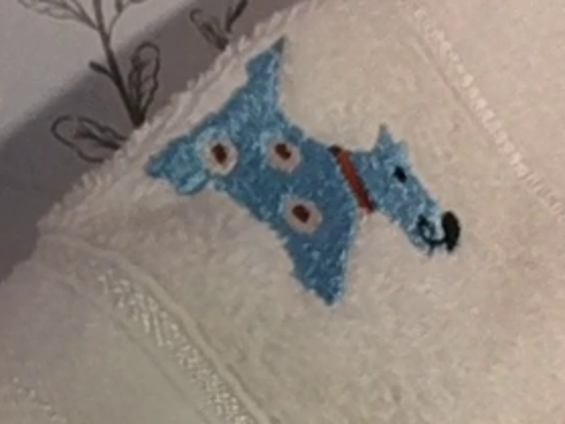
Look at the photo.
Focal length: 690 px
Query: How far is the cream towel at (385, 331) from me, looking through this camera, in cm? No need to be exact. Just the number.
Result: 10
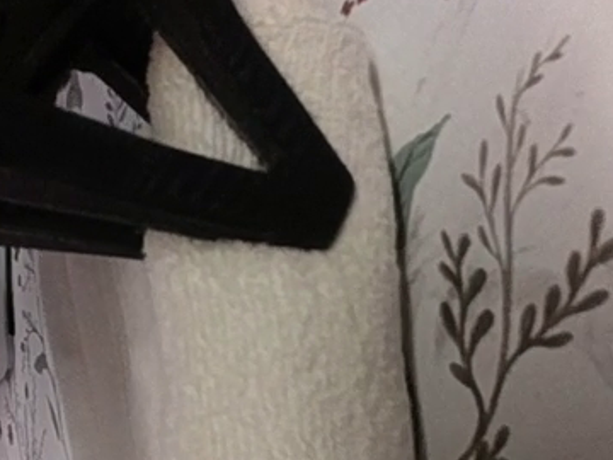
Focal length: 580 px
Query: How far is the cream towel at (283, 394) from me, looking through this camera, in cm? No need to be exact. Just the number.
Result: 9
